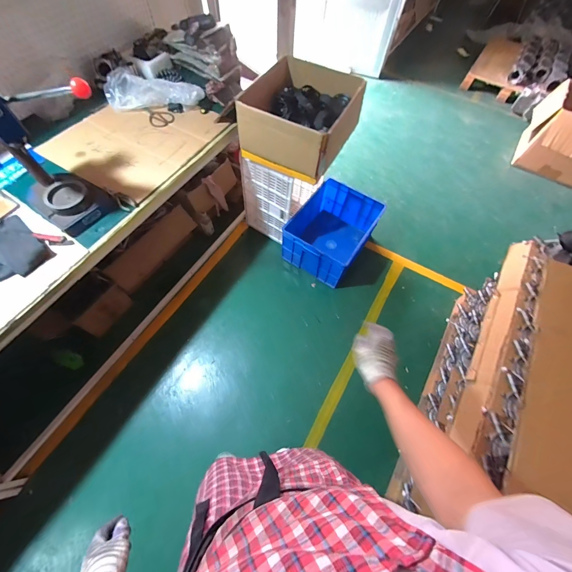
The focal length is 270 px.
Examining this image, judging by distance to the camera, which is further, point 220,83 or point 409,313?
point 409,313

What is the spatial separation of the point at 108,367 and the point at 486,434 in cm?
152.1

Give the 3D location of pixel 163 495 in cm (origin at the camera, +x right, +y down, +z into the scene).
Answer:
(-52.2, 89.1, 115.0)

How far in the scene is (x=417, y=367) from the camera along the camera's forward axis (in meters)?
1.429

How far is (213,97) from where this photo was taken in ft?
4.171

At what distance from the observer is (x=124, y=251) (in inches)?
54.46

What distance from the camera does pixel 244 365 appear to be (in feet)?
4.688

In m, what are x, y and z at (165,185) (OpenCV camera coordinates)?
(-0.463, -0.388, 1.040)

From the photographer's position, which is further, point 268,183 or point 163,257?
point 163,257

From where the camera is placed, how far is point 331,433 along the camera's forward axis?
1.294 meters

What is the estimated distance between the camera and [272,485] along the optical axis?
41.6cm

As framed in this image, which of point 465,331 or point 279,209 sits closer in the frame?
point 465,331

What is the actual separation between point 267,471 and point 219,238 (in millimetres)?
1475

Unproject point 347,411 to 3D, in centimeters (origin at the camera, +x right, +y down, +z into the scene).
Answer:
(29.4, 60.1, 130.0)

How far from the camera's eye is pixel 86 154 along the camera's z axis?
1085mm

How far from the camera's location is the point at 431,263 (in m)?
1.800

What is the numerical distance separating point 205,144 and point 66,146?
1.808ft

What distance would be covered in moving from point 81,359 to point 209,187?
113.9cm

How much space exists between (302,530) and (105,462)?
140.7cm

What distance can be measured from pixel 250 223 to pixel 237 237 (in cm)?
13.0

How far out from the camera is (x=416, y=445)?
16.67 inches
